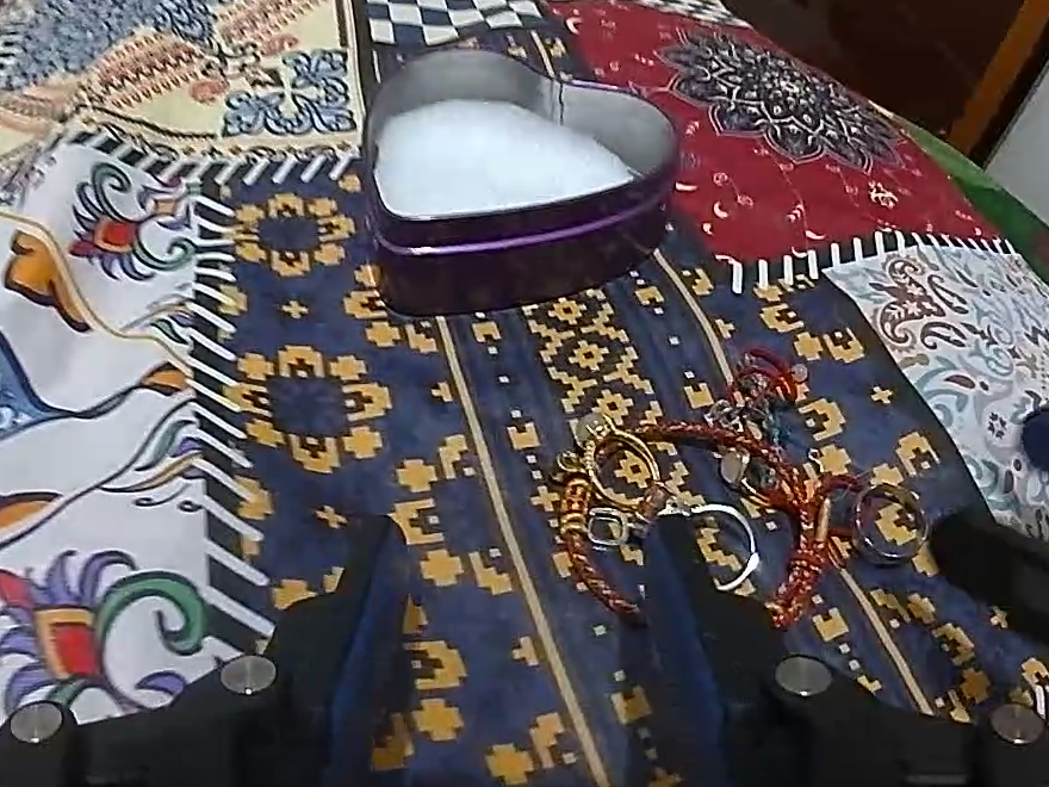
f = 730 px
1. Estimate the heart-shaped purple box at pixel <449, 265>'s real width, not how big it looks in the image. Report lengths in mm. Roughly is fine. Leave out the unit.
90
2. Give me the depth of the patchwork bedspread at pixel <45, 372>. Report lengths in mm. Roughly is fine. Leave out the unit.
158
